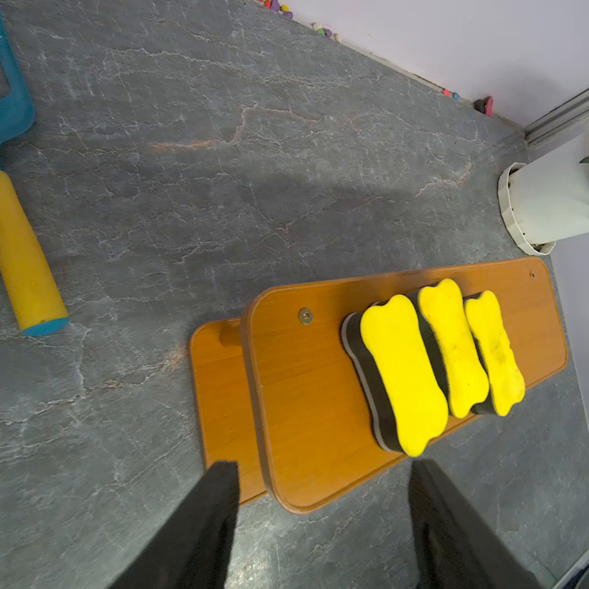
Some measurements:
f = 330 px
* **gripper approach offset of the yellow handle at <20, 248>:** 133 mm
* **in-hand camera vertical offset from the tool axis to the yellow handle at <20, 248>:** 17 mm up
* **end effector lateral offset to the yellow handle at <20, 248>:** 185 mm to the left
